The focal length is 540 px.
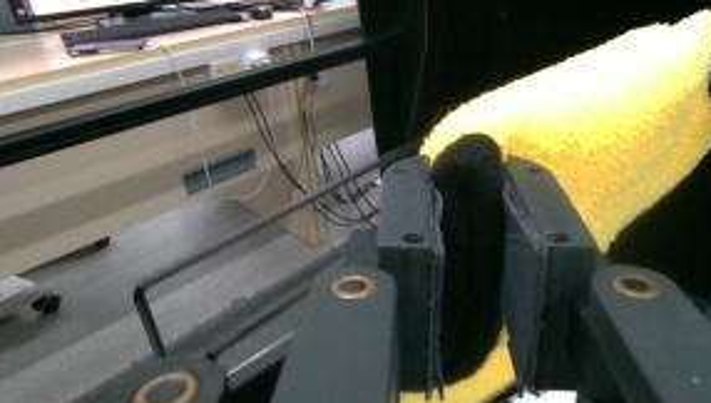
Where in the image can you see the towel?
(602, 123)

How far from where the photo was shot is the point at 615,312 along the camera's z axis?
0.061 metres

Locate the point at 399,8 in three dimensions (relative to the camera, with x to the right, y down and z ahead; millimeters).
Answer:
(115, -503, 1371)

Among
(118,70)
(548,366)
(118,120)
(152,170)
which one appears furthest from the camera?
(152,170)

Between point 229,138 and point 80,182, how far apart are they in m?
0.368

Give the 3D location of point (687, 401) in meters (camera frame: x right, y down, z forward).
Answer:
(0.031, 0.019, 0.048)

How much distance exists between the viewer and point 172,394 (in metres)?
0.058

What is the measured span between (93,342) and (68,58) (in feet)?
2.446

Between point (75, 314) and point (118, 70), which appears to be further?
point (75, 314)

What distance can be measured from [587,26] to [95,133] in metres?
1.016

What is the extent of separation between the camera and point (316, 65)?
1171 millimetres

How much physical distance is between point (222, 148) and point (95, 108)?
0.339 meters

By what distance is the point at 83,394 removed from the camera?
1355mm

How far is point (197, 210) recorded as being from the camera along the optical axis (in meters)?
2.085

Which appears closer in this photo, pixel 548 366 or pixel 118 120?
pixel 548 366

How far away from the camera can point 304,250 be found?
1.788 meters

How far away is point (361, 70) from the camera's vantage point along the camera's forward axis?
1.669m

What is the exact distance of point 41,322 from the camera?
5.262ft
